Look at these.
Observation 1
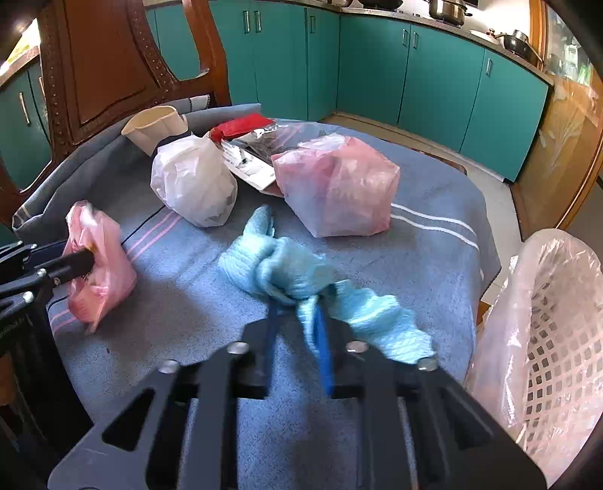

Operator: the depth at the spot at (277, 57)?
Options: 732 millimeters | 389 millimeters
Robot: 732 millimeters
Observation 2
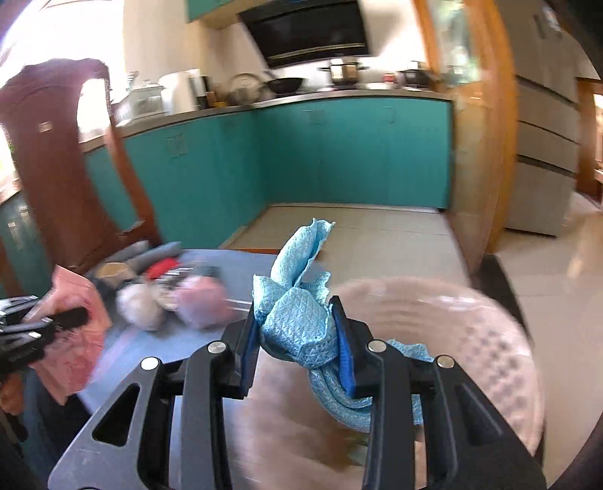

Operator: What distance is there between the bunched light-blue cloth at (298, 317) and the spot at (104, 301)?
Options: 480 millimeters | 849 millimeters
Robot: 480 millimeters
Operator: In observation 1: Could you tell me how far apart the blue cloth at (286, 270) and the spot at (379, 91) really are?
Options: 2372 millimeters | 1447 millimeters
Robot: 1447 millimeters
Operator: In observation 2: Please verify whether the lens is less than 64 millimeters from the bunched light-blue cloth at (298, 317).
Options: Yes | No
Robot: No
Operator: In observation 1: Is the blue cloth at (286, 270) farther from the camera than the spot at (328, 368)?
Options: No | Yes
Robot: Yes
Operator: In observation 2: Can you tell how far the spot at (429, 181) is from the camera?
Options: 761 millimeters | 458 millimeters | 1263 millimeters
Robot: 1263 millimeters
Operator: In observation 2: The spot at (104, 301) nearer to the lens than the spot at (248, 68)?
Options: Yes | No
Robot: Yes
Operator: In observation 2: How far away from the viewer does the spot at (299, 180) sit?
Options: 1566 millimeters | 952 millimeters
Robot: 1566 millimeters
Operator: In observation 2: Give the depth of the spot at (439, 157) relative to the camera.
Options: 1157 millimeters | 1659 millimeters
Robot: 1157 millimeters
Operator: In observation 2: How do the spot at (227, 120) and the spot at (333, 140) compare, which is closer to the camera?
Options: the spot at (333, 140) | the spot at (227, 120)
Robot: the spot at (227, 120)
